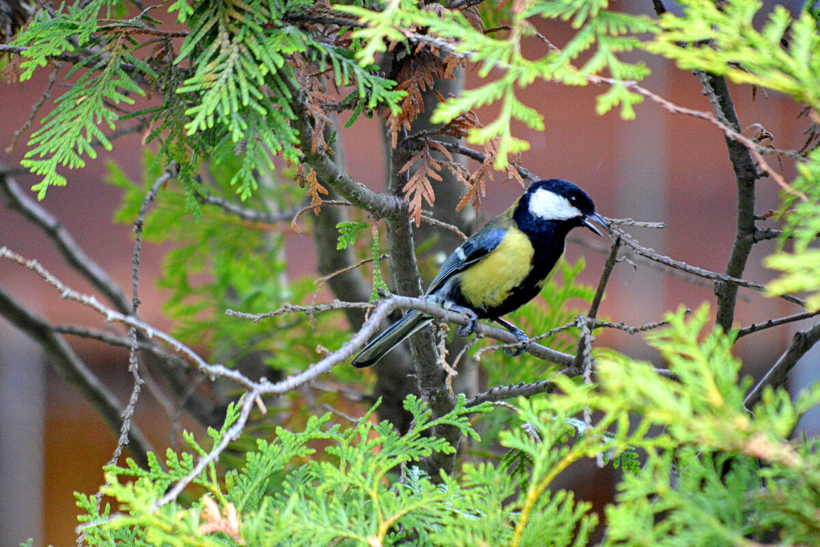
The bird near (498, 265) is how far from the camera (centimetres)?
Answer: Looks like 41.5 cm.
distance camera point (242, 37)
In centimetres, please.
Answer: The depth is 28.3 cm.
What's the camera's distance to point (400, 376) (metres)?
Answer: That's 0.464 m.
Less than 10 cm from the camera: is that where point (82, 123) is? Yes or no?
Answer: no
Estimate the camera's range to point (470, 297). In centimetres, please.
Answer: It's about 42.5 cm away.
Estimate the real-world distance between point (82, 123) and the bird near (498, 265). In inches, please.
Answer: About 7.6 in, straight-line.
